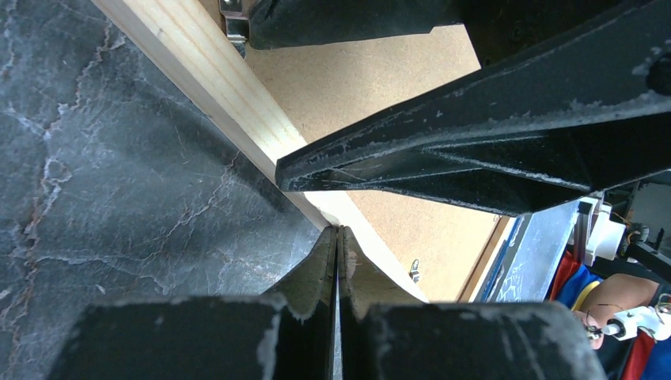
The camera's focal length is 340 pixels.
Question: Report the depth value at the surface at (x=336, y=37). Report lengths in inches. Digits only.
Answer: 4

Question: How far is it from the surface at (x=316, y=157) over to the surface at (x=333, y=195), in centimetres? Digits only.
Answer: 6

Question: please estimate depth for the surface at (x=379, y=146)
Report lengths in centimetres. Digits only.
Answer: 7

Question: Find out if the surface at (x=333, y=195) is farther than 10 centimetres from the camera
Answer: Yes

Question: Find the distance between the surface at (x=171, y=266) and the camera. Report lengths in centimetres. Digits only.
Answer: 12

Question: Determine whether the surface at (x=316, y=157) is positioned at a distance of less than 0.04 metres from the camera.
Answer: No

